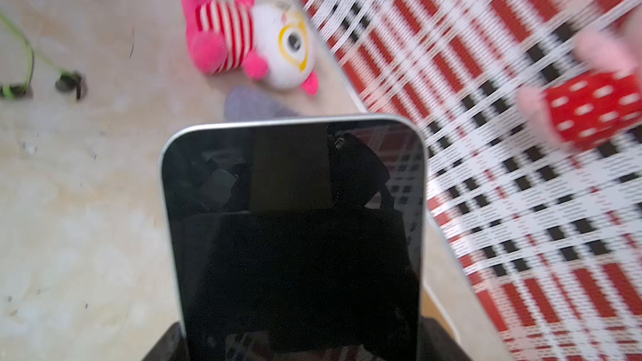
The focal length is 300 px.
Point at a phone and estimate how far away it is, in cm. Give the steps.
Pixel: (294, 200)
Endpoints: (176, 282), (420, 282)
Apparent size = 420 - 176 = 244 px
Physical size ≈ 6.8 cm
Depth = focal length × physical size / apparent size = 300 × 6.8 / 244 = 8.4 cm
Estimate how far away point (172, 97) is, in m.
0.370
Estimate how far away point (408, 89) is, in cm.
54.0
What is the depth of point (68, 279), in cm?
25.0
